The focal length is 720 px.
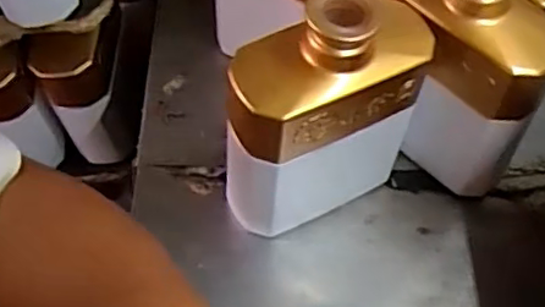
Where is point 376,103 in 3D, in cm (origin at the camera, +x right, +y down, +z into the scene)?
(5.6, -2.7, 38.2)

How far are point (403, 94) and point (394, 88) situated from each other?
1.7 centimetres

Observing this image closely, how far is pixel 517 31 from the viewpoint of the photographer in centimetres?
37.9

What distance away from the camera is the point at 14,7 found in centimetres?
51.2

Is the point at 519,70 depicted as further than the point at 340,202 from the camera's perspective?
No

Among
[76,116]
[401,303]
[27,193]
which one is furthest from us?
[76,116]

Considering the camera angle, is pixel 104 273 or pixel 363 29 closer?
pixel 104 273

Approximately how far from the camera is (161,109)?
0.518 meters

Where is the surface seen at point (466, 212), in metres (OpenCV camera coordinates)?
(0.131, 0.040, 0.481)

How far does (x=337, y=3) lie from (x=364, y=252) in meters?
0.176

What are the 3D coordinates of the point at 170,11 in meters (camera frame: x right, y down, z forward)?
(-0.080, -0.111, 0.564)

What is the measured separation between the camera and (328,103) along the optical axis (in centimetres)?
36.0

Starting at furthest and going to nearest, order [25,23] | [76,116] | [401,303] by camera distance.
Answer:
1. [76,116]
2. [25,23]
3. [401,303]

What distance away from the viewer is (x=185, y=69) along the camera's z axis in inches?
21.53

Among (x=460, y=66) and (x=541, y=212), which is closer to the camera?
(x=460, y=66)

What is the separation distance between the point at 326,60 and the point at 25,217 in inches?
6.33

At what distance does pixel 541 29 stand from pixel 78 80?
379mm

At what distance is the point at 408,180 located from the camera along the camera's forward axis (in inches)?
19.28

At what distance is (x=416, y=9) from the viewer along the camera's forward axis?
0.401 metres

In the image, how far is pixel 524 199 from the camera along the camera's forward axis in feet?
1.576

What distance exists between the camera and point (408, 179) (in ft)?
1.607

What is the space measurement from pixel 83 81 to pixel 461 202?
322 mm

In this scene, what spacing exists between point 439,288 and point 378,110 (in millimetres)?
131
